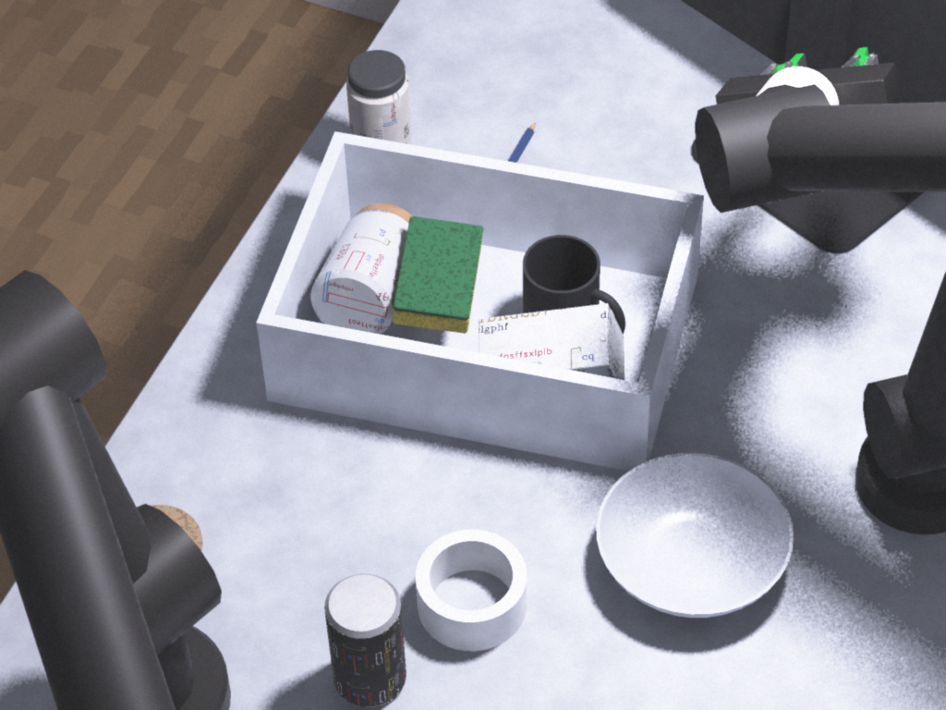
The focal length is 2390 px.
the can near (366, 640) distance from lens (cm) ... 204
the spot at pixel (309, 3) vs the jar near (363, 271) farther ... spot at pixel (309, 3)
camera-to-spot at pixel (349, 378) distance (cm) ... 229
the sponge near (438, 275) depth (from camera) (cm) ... 231
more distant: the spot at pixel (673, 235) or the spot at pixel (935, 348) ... spot at pixel (673, 235)
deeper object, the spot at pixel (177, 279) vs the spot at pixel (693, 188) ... spot at pixel (177, 279)
